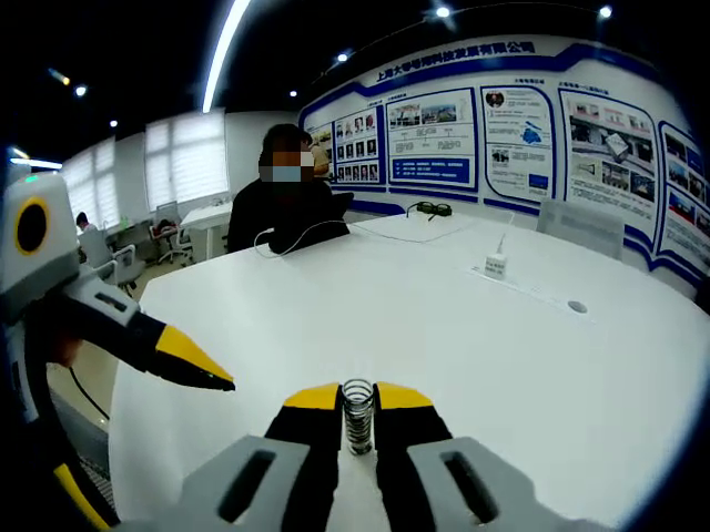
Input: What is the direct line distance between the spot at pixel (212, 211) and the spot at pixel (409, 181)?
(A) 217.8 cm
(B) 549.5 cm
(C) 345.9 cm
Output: A
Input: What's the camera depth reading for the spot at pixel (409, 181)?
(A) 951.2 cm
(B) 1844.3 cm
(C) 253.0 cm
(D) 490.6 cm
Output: C
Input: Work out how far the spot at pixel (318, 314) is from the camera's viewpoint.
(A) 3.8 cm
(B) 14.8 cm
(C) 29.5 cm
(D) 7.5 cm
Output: C
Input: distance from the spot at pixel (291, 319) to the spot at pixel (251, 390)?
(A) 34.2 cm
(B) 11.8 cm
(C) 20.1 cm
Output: B
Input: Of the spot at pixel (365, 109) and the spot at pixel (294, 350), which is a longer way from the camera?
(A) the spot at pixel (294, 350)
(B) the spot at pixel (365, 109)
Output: B
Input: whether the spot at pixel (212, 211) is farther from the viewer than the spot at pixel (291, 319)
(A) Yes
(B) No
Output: A
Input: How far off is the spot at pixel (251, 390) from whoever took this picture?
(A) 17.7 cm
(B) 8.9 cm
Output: A
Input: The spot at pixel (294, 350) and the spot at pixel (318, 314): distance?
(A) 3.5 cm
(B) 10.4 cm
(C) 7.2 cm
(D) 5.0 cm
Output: C
